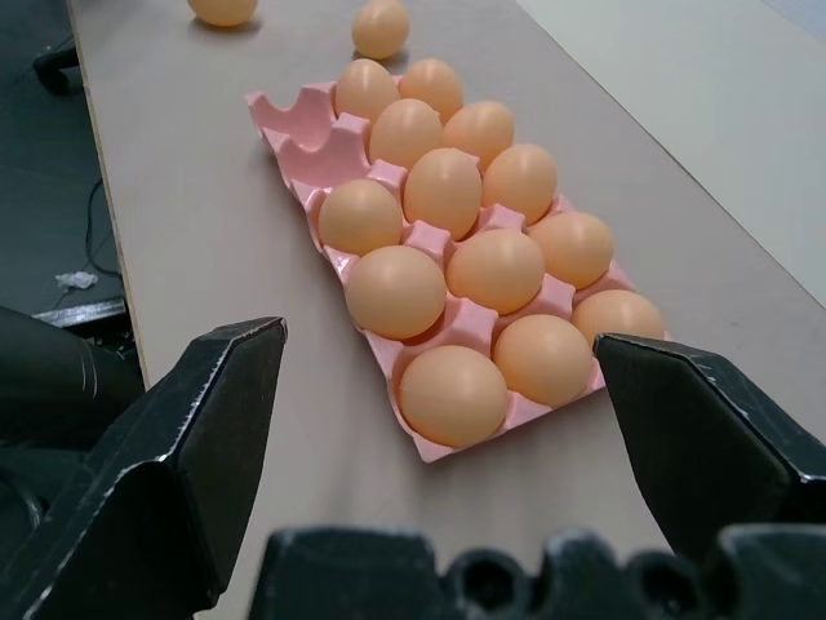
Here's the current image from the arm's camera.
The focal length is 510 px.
Input: How wide does the tan-orange oval egg at pixel x=452, y=388 measure? Roughly is fine.
Output: 4 cm.
